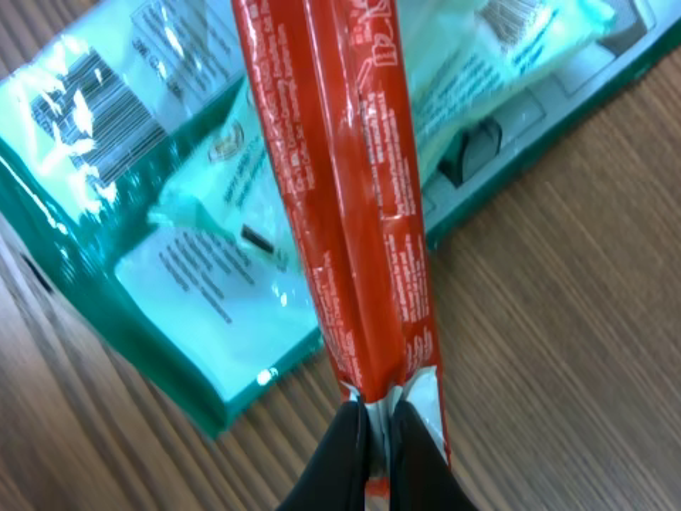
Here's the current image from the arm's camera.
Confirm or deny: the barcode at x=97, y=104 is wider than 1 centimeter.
yes
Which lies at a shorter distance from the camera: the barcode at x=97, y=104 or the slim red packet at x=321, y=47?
the slim red packet
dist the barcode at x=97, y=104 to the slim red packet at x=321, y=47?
around 11.1 centimeters
